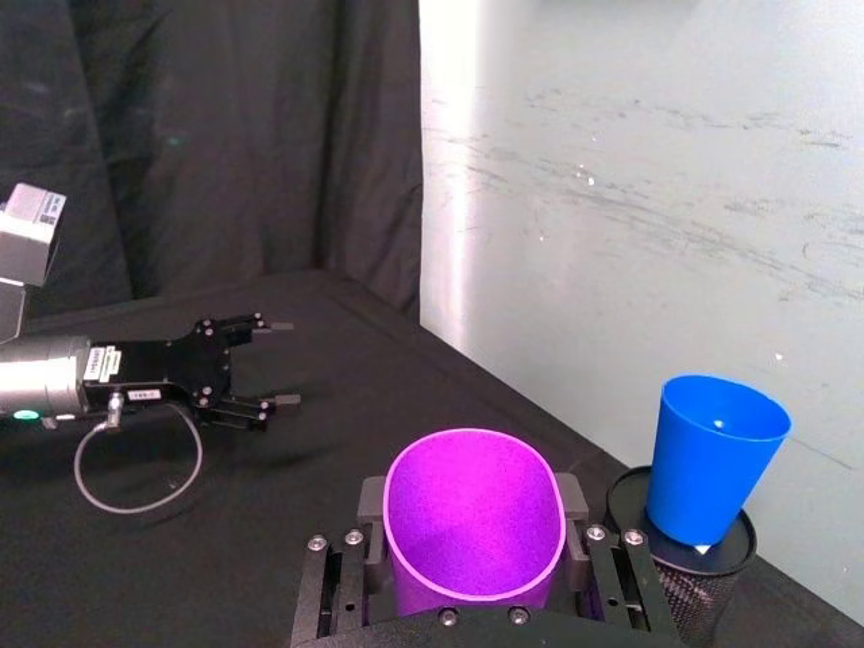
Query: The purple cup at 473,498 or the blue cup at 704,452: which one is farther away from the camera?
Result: the blue cup
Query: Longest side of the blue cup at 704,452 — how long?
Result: approximately 0.094 m
